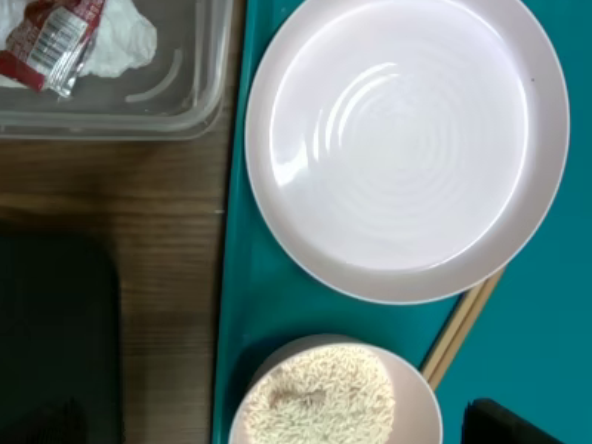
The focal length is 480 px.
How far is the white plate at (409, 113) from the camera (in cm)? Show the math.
Physical span ≈ 18.5 cm
Edge pixels: (246, 141), (567, 141)
Apparent span = 567 - 246 = 321 px
Distance from the camera = focal length × physical span / apparent span = 480 × 18.5 / 321 = 27.7 cm
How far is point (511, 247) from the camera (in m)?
0.286
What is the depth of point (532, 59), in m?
0.267
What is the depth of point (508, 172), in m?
0.290
